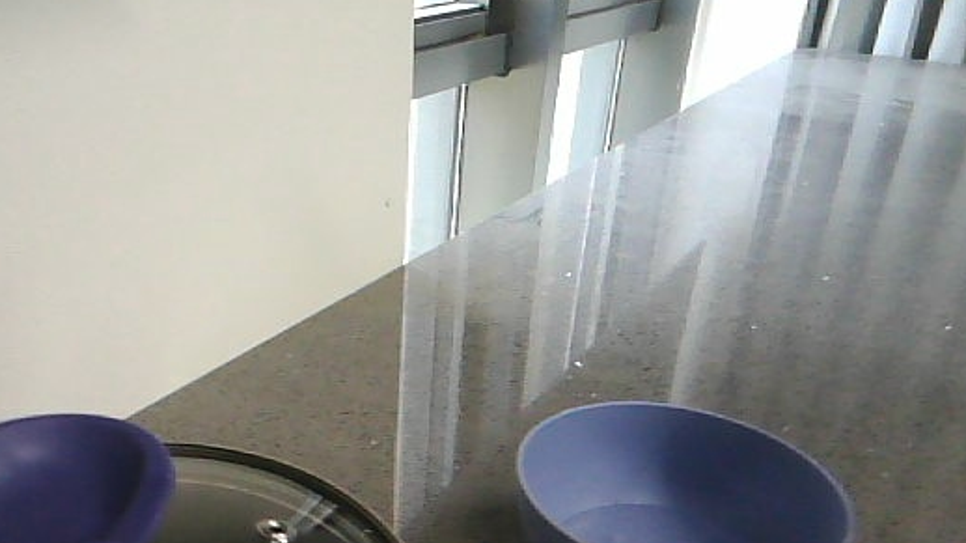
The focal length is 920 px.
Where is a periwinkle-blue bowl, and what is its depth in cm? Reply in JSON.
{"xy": [642, 495], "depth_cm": 48.4}
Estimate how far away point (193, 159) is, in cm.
55.5
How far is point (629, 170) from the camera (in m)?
1.092
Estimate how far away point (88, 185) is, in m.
0.496
